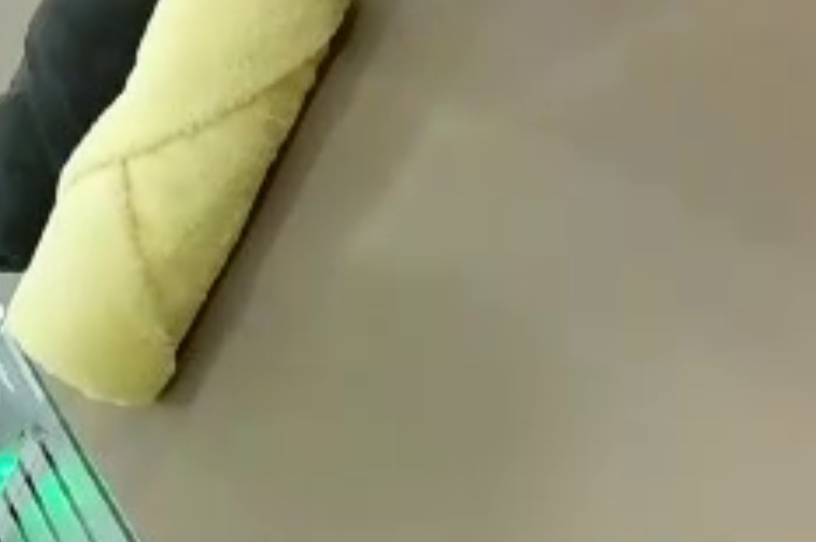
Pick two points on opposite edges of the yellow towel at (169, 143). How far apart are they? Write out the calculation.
Real size ≈ 7.3 cm
Edges: (107, 113), (258, 186)
Size in the image = √((258 − 107)² + (186 − 113)²) = 168 px
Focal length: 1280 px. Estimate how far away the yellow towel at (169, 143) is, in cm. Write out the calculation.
Distance = focal length × real size ÷ size in the image = 1280 × 7.3 ÷ 168 = 55.6 cm
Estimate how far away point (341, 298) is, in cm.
48.9
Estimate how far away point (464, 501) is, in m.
0.397
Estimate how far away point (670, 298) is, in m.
0.360
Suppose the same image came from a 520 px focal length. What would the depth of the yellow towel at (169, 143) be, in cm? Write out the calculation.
Distance = focal length × real size ÷ size in the image = 520 × 7.3 ÷ 168 = 22.6 cm
